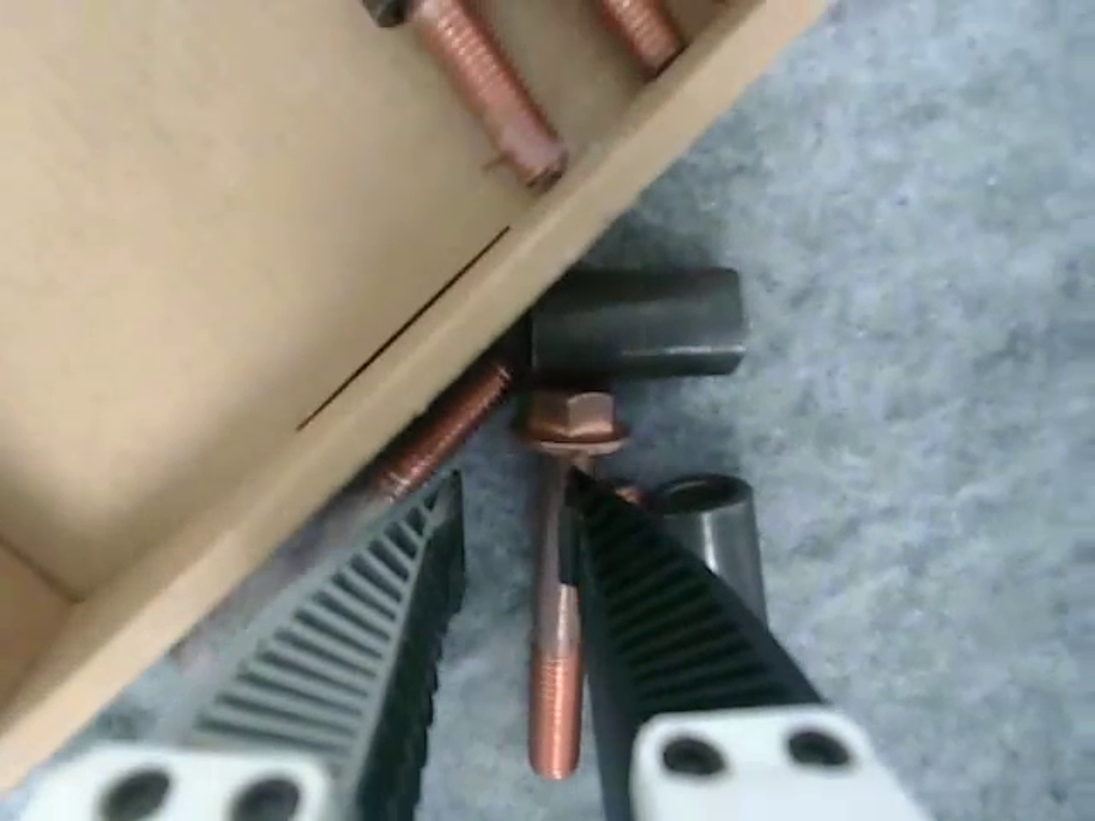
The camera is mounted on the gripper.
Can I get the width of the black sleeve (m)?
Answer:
Best guess: 0.018 m.
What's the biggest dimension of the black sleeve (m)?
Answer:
I make the black sleeve about 0.036 m.
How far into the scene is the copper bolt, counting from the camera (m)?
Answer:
0.140 m from the camera.
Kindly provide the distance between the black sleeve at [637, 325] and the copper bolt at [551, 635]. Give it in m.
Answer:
0.058 m or so.
